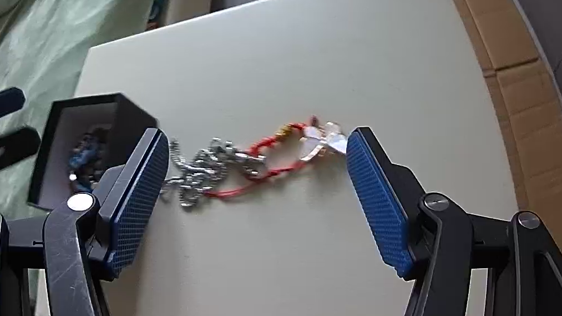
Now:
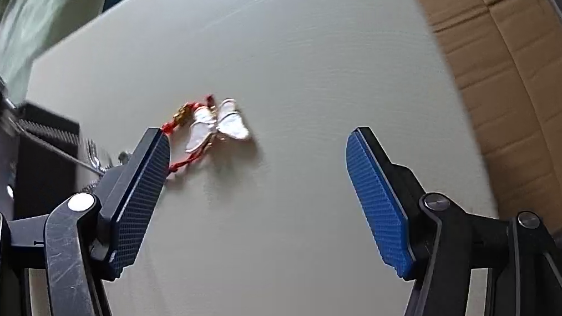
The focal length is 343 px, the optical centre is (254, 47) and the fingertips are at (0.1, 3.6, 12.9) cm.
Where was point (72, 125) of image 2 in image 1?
[150, 119]
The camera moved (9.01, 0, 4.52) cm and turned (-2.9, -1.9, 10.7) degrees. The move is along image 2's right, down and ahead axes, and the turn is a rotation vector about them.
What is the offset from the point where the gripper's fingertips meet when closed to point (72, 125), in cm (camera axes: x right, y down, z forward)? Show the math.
Match in image 1: (150, 119)
Lens distortion: too large to triangulate
Estimated depth ≈ 27.4 cm
Right of the camera ≈ -16.5 cm
Down from the camera ≈ 7.0 cm
From the fingertips = (right, down, depth) - fingertips = (-16.5, 7.0, 27.4) - (0.1, 3.6, 12.9) = (-16.6, 3.4, 14.5) cm
If I closed now, would that point be between the fingertips? no
